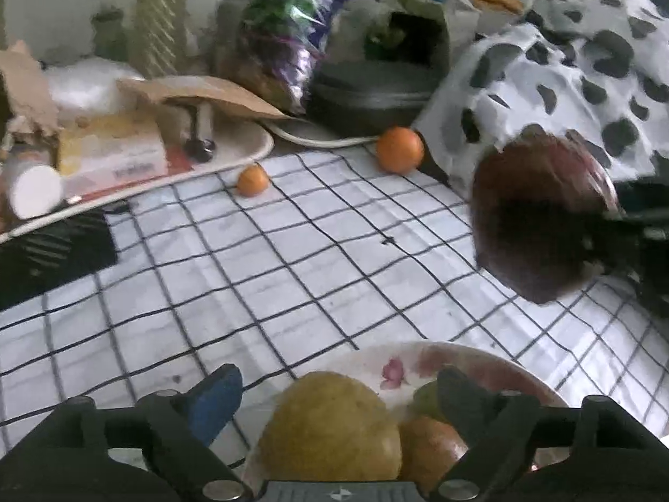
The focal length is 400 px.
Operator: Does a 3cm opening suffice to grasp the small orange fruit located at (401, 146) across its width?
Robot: no
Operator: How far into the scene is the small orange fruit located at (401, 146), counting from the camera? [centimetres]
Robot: around 40.8cm
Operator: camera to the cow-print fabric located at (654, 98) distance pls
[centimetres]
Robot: around 44.0cm
